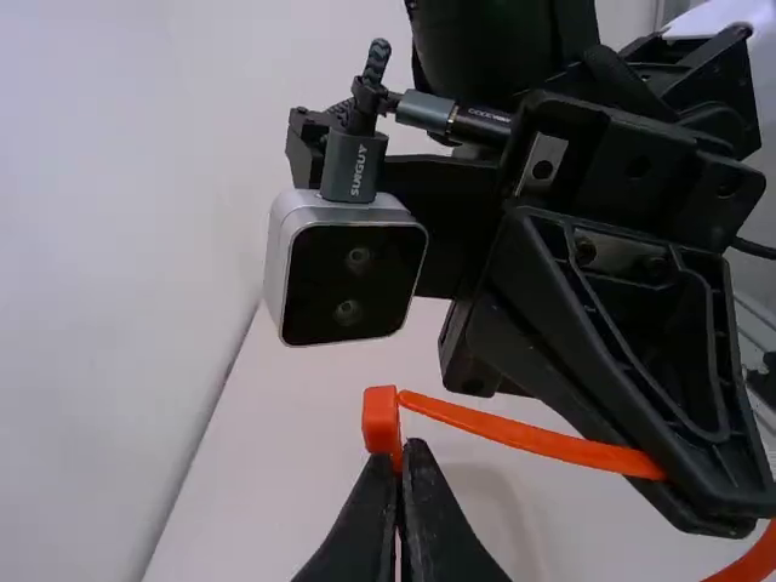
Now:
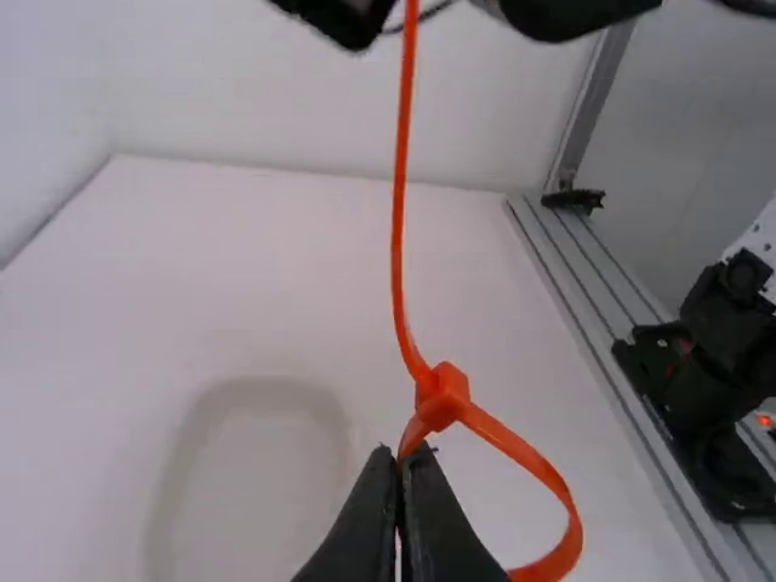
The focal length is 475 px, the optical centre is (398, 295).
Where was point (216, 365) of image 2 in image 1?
hidden
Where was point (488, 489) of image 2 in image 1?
[659, 537]
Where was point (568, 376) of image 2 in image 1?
hidden
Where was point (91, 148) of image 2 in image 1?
[246, 301]
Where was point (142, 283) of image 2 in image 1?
[314, 404]
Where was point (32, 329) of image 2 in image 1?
[247, 458]
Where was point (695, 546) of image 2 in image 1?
out of view
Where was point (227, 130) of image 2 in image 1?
hidden
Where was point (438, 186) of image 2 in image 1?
hidden
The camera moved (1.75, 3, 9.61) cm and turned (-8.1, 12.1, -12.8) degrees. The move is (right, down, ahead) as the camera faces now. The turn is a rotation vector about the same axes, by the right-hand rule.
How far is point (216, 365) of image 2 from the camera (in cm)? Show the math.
Match in image 1: hidden, so can't triangulate
Estimated depth ≈ 46.8 cm
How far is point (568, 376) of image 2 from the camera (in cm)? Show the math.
Match in image 1: hidden, so can't triangulate
Estimated depth ≈ 52.9 cm
